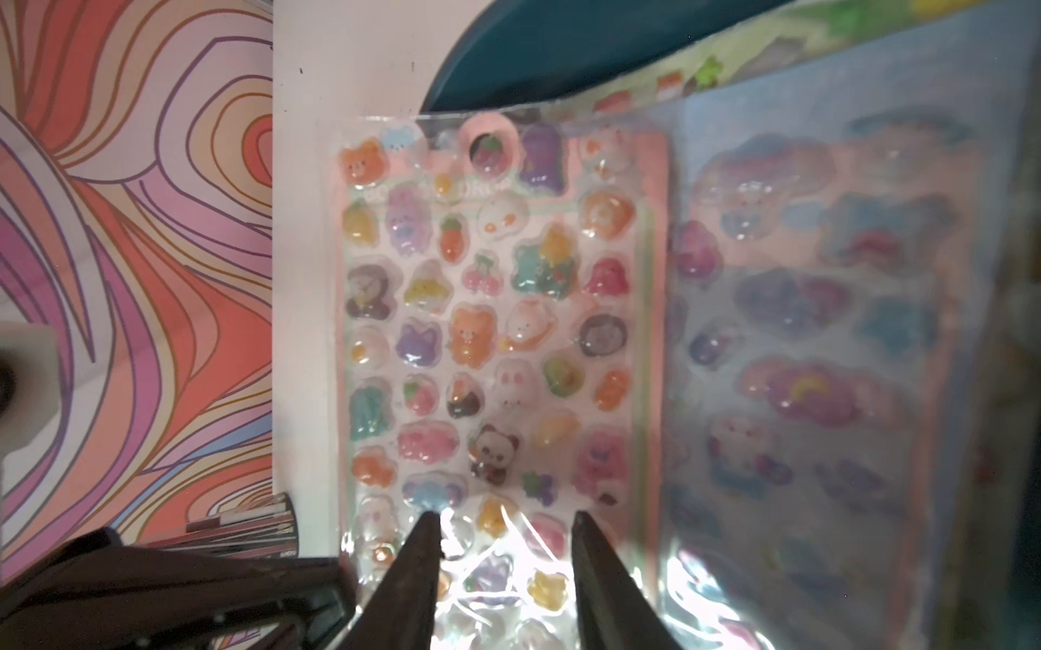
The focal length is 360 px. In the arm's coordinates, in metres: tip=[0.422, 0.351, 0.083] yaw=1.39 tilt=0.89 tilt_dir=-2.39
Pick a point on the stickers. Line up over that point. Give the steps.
Stickers: at (489, 348)
Where the gripper would land: (542, 512)
Gap right in the picture ≈ -0.013 m
Gap up in the picture ≈ 0.044 m
Picture right, in the arm's axes = (cos(yaw), sin(yaw)) = (cos(1.39), sin(1.39)) = (0.180, 0.984)
Picture up, in the arm's axes = (-sin(yaw), cos(yaw)) = (-0.984, 0.180)
Move = gap right × picture right + gap up × picture up = -0.013 × (0.180, 0.984) + 0.044 × (-0.984, 0.180) = (-0.046, -0.005) m
Goal = tip + move = (0.422, 0.351) + (-0.046, -0.005) = (0.376, 0.346) m
Distance to move = √((-0.046)² + (-0.005)²) = 0.046 m
Lined up before the move (within 0.02 m)? 0.046 ≥ 0.02, so no
